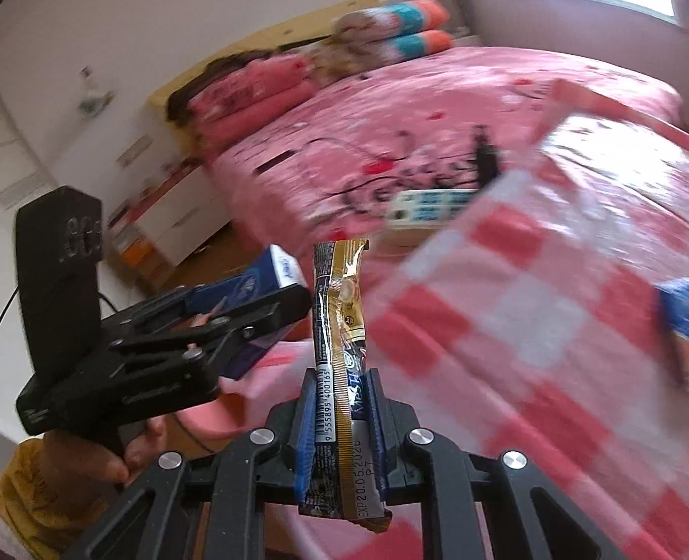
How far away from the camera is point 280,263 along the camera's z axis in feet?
0.561

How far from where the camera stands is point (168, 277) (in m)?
1.711

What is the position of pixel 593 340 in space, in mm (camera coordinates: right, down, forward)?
(152, 34, 136)

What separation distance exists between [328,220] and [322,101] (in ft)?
3.574

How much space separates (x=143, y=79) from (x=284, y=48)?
3.061ft

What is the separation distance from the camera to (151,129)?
1495mm

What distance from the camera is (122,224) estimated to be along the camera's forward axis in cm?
143.0

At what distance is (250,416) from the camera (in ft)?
0.662

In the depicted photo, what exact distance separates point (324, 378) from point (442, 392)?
0.285 ft

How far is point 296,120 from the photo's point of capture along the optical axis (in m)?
1.201

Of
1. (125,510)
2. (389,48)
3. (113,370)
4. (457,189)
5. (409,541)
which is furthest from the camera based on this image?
(389,48)

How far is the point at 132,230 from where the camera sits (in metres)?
1.463

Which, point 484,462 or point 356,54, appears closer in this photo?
point 484,462

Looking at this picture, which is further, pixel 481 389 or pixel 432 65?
pixel 432 65

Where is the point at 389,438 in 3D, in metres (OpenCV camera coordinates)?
(0.013, 0.044, 0.076)

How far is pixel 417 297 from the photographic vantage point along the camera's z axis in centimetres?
21.1

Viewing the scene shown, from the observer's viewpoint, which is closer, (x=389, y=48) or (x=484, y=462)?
(x=484, y=462)

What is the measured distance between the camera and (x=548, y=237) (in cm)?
19.6

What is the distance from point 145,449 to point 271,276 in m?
0.127

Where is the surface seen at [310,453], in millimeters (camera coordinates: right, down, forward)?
(-10, 49, 76)

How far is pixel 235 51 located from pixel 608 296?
218.9 centimetres

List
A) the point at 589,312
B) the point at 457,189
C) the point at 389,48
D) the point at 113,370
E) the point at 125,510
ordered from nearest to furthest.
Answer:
the point at 125,510, the point at 113,370, the point at 589,312, the point at 457,189, the point at 389,48

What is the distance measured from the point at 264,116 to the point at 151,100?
84.0cm
